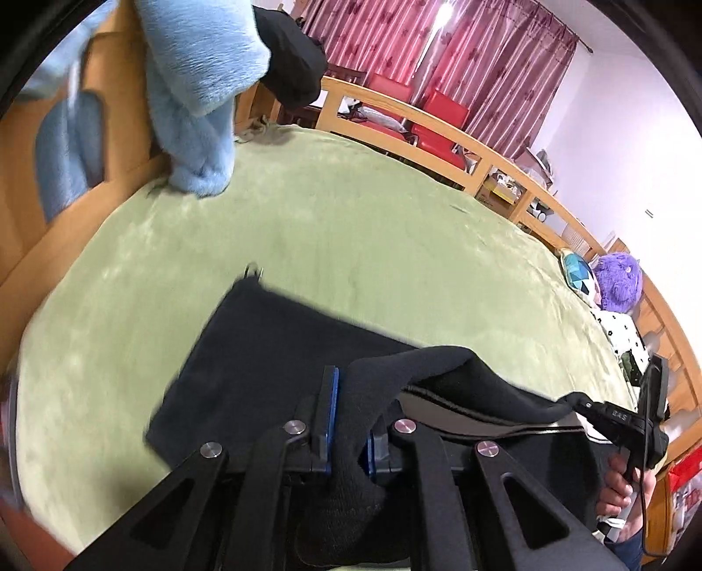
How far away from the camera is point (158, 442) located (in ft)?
0.519

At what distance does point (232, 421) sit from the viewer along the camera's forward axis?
18.6 centimetres

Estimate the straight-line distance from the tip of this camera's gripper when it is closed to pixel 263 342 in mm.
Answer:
134

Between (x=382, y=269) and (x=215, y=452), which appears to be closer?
(x=215, y=452)

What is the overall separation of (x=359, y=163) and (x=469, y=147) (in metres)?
0.478

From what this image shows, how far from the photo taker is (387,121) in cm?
151.4

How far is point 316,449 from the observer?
0.231 ft

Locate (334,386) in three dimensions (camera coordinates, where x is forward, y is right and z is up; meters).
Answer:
(0.103, -0.005, -0.031)

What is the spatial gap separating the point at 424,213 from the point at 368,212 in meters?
0.209

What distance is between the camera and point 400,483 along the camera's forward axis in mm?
66

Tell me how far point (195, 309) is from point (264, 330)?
0.095 meters

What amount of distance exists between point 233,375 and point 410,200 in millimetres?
689

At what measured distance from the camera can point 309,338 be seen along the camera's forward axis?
0.265 metres

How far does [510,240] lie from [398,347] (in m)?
0.864

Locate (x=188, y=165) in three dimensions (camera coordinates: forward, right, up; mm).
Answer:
(381, -287, 255)

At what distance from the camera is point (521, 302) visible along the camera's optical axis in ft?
1.900

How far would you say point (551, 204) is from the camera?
3.097 feet

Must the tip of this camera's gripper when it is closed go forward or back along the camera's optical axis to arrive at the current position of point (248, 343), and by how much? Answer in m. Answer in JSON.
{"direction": "forward", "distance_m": 0.104}

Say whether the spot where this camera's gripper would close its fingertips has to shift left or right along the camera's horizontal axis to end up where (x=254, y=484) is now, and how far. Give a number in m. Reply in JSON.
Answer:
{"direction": "left", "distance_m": 0.022}

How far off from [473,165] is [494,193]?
26.3cm

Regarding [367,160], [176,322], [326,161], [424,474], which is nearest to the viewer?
[424,474]

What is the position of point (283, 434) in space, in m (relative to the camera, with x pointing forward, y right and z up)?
(0.074, -0.019, -0.039)

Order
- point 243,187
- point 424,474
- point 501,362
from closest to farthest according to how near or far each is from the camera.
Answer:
1. point 424,474
2. point 501,362
3. point 243,187

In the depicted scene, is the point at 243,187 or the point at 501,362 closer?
the point at 501,362

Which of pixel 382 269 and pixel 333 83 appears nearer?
pixel 382 269

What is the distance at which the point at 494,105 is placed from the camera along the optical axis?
63.36 inches

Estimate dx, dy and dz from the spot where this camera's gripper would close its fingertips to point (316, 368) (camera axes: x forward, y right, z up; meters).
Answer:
(0.117, -0.028, -0.024)
